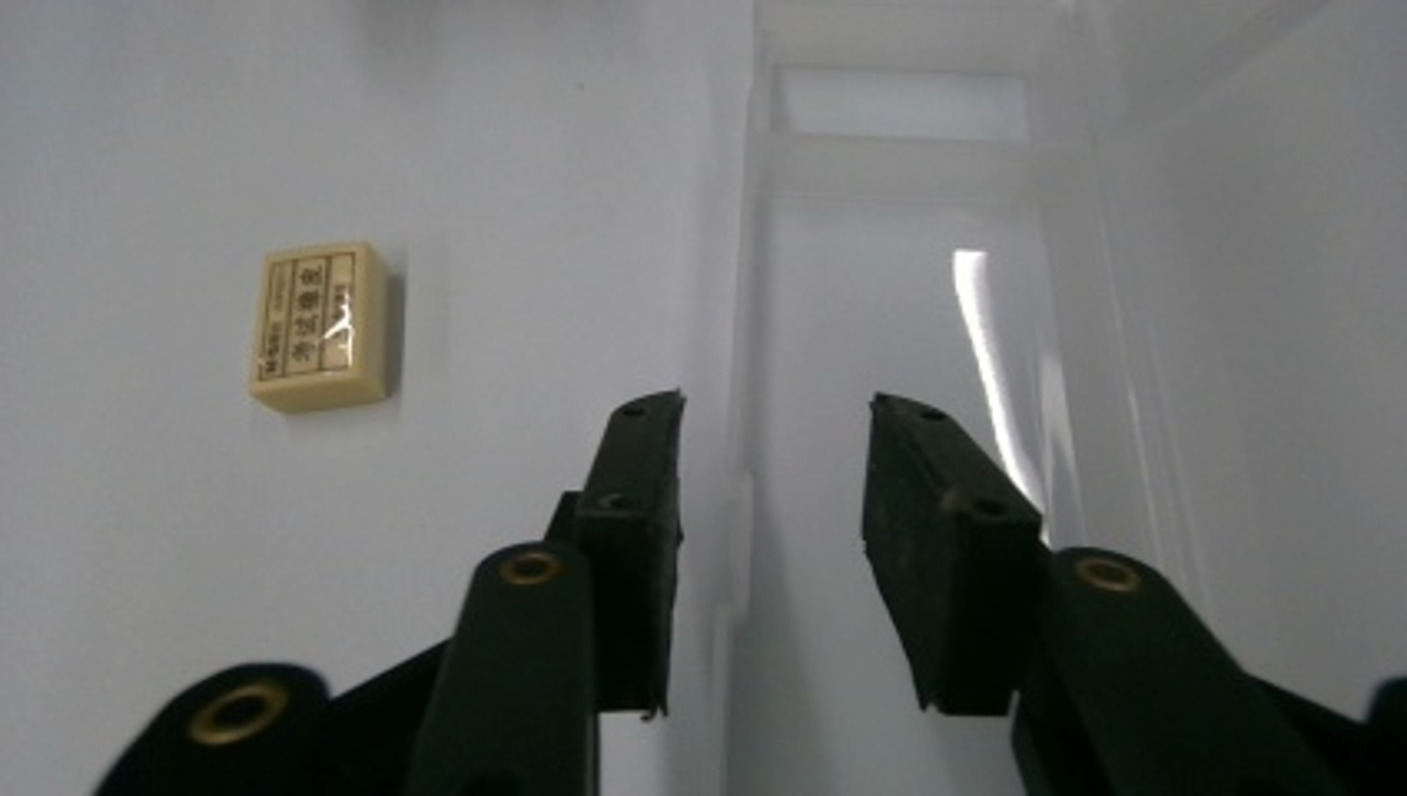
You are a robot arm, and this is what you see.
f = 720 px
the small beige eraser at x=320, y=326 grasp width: 2.4 centimetres
